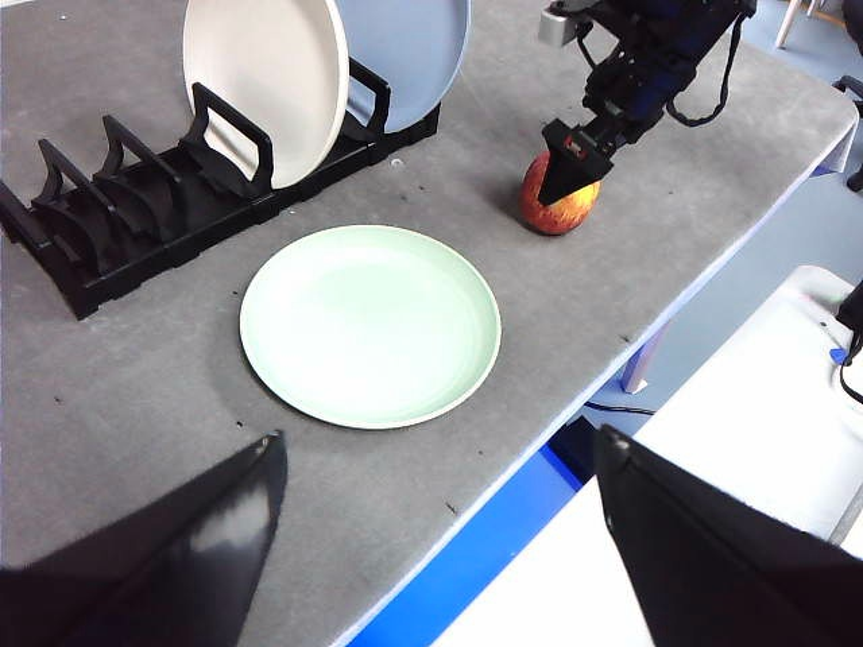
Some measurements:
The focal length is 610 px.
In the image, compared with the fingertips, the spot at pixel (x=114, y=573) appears lower.
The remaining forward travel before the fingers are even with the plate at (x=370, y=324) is 0.350m.
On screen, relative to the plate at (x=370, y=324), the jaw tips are lower.
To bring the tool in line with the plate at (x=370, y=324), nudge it left.
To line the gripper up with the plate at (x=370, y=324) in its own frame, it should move 0.058m to the left and 0.102m down.
